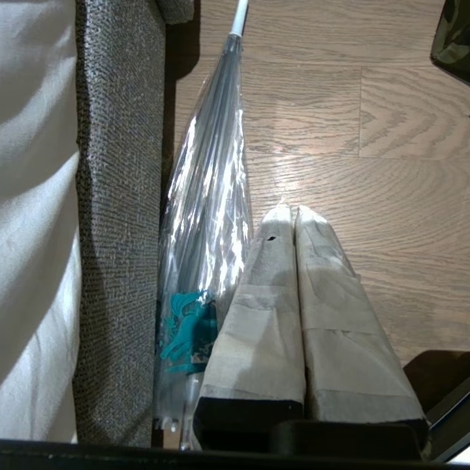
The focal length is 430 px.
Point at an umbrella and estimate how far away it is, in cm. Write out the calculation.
Pixel: (206, 229)
Endpoints: (165, 428), (240, 62)
Apparent size = sqrt((240 - 165)^2 + (428 - 62)^2) = 374 px
Physical size: about 50.4 cm
Depth = focal length * physical size / apparent size = 430 * 50.4 / 374 = 57.9 cm
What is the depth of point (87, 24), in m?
0.30
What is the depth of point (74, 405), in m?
0.28
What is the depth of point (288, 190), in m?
0.61
